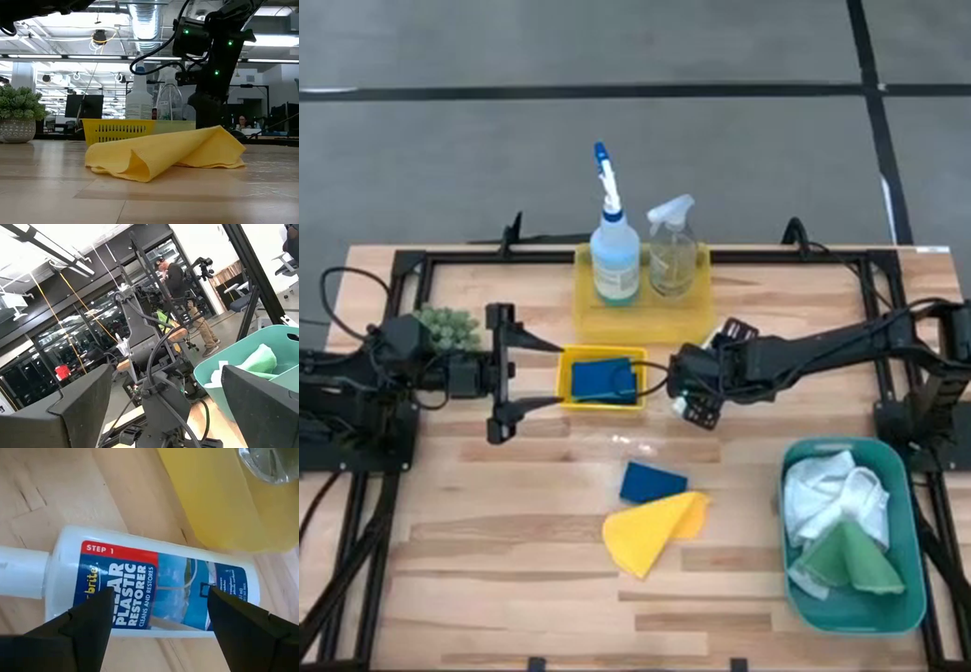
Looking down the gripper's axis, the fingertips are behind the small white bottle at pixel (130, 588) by 0.9cm.
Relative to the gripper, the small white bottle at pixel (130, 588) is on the left.
